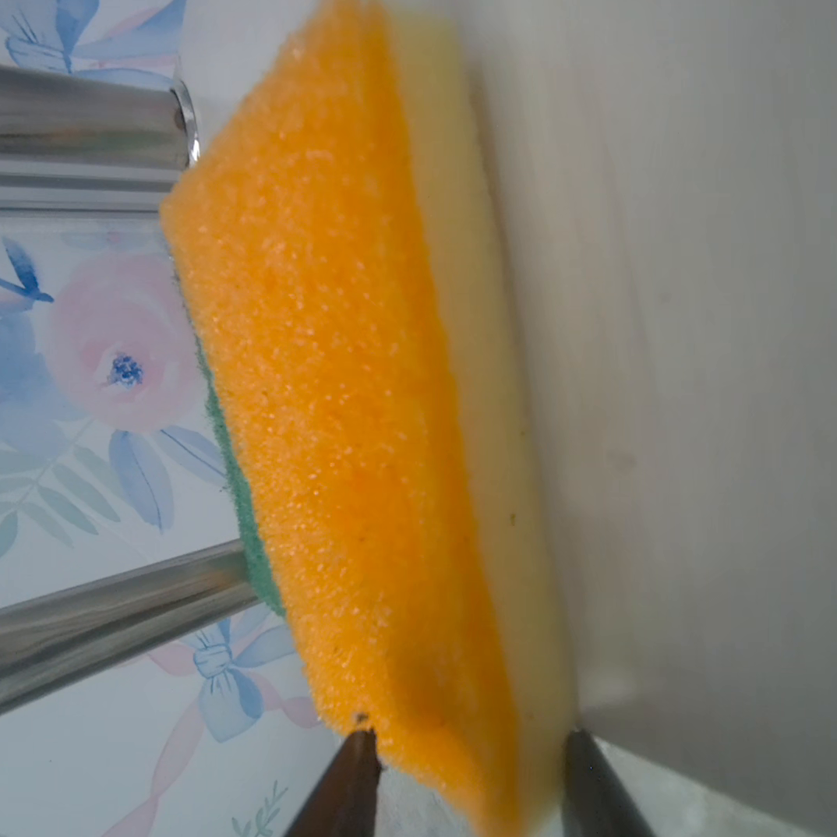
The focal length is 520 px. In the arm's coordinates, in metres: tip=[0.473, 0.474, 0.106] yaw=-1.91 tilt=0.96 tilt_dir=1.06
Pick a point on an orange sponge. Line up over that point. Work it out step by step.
Orange sponge: at (340, 448)
Spot straight below the gripper: (524, 720)
Gap right in the image ≈ -0.024 m
Gap up in the image ≈ 0.051 m
Image right, in the arm's axes = (cos(yaw), sin(yaw)) = (cos(-1.91), sin(-1.91)) = (-0.333, -0.943)
Image up, in the arm's axes = (-sin(yaw), cos(yaw)) = (0.943, -0.333)
Move = gap right * image right + gap up * image up = -0.024 * (-0.333, -0.943) + 0.051 * (0.943, -0.333) = (0.056, 0.006) m
Goal = tip + move = (0.473, 0.474) + (0.056, 0.006) = (0.529, 0.480) m
Distance to move = sqrt(0.056^2 + 0.006^2) = 0.056 m
Lined up already (within 0.02 m)? 0.056 >= 0.02, so no
